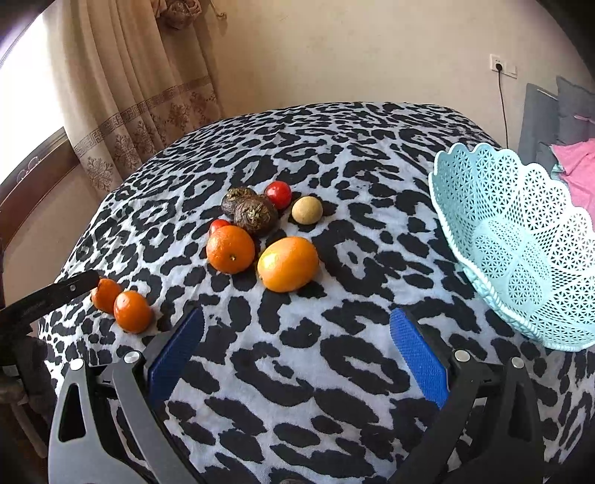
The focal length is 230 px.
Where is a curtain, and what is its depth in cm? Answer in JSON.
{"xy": [141, 85], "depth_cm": 57.4}
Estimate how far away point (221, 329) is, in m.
0.16
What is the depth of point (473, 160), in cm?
16.8
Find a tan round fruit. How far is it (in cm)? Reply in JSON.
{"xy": [306, 210], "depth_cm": 20.2}
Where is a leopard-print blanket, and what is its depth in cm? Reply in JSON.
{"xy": [297, 372], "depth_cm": 12.7}
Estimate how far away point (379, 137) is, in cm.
29.8
